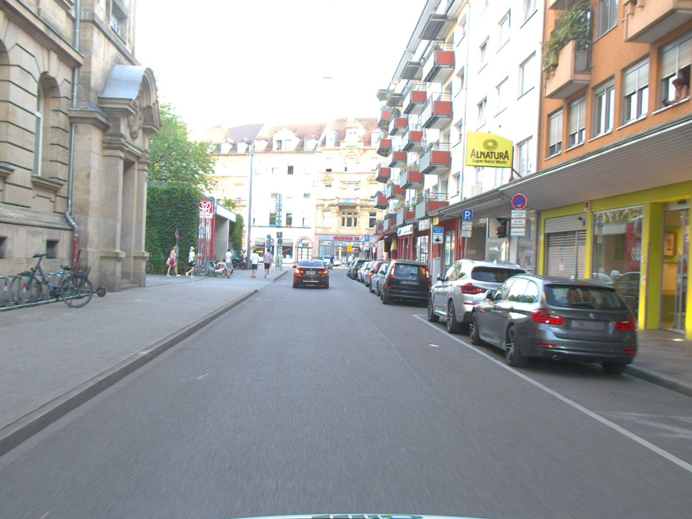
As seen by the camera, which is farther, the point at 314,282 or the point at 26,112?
the point at 314,282

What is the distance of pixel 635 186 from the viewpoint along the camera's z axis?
17042mm

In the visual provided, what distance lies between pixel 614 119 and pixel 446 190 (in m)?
25.3

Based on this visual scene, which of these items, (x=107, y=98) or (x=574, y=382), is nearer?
(x=574, y=382)

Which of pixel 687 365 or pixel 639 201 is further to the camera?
pixel 639 201

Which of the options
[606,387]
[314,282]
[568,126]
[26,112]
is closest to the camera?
[606,387]

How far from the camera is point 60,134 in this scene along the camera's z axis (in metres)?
19.8

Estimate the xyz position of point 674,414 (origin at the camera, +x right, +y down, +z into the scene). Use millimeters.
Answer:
(3681, 1664, 7932)

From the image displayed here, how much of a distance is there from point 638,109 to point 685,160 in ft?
14.9

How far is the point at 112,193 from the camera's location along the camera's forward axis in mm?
21998

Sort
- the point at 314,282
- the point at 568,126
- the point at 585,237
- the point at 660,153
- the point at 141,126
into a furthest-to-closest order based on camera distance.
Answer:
the point at 314,282 → the point at 141,126 → the point at 568,126 → the point at 585,237 → the point at 660,153

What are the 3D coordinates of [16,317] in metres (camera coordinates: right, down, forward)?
(-6.45, 1.09, 13.54)

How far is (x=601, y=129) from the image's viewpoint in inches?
822

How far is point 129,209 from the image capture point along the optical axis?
25.1 meters

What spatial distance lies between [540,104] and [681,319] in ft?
37.0

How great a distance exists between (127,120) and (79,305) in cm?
850

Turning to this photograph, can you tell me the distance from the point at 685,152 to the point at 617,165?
2.69 meters

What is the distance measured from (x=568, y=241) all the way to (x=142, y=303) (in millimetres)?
14726

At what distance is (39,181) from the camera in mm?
18037

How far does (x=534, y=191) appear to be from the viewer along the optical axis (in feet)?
73.2

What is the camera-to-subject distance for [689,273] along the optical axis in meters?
15.4

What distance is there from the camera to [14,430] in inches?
223

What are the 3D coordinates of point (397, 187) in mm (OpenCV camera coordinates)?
(4464, -5963, 61072)
